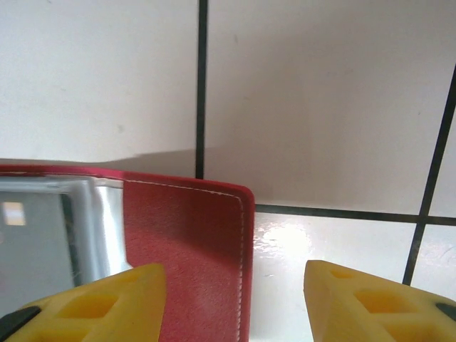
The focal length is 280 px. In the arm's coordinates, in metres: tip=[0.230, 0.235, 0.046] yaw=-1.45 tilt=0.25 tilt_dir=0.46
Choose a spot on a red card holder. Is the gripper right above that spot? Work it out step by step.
Red card holder: pixel (189, 224)
Going straight down, the gripper lands at: (239, 235)
Offset right in the image: about -0.023 m
Offset up in the image: about 0.005 m
Image right, in the arm's axes = (cos(yaw), sin(yaw)) = (cos(-1.45), sin(-1.45)) = (0.121, -0.993)
Image up, in the arm's axes = (-sin(yaw), cos(yaw)) = (0.993, 0.121)
Move = offset right * image right + offset up * image up = -0.023 * (0.121, -0.993) + 0.005 * (0.993, 0.121) = (0.002, 0.023) m
New position = tip + move = (0.230, 0.235) + (0.002, 0.023) = (0.232, 0.258) m
Distance to move = sqrt(0.002^2 + 0.023^2) = 0.023 m
Lined up (within 0.02 m)? 0.023 >= 0.02, so no
